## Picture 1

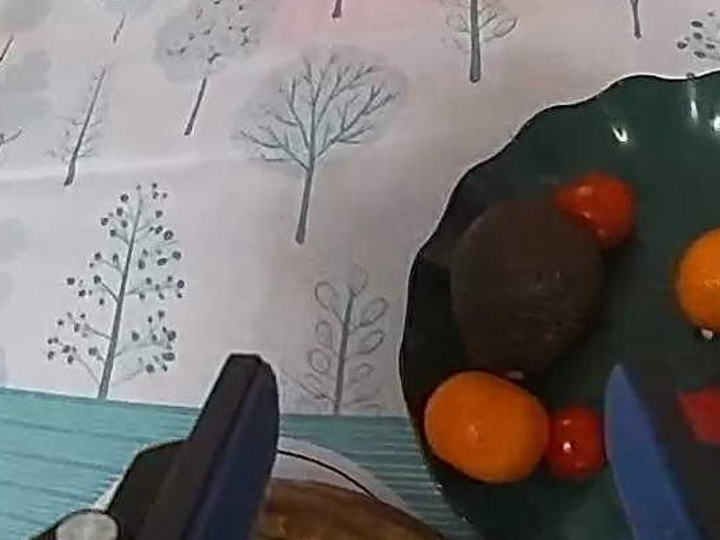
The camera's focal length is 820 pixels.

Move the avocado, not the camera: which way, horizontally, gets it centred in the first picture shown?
left
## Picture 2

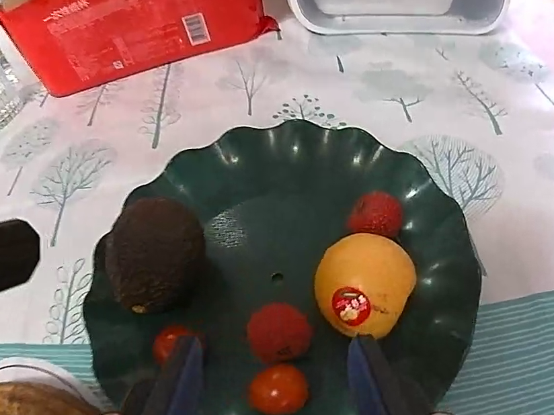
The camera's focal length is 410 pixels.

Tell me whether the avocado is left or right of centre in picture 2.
left
